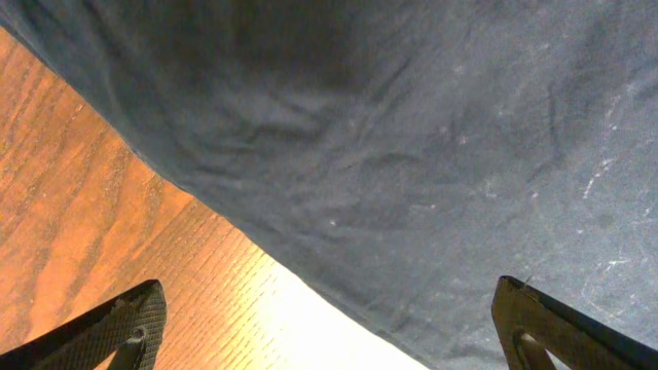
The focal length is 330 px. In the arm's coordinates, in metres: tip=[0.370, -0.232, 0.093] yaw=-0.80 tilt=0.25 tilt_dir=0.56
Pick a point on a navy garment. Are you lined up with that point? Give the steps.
Navy garment: pixel (414, 137)
Where the gripper would land: (317, 213)
Error right in the picture ≈ 0.052 m
Error up in the picture ≈ 0.044 m
Picture right, in the arm's axes = (cos(yaw), sin(yaw)) = (cos(-0.80), sin(-0.80)) = (0.697, -0.717)
Picture up, in the arm's axes = (-sin(yaw), cos(yaw)) = (0.717, 0.697)
Move = error right × picture right + error up × picture up = 0.052 × (0.697, -0.717) + 0.044 × (0.717, 0.697) = (0.068, -0.007) m
Target = tip + move = (0.370, -0.232) + (0.068, -0.007) = (0.438, -0.239) m
Length of the move = √(0.068² + (-0.007)²) = 0.068 m
Lined up (within 0.02 m)? 0.068 ≥ 0.02, so no
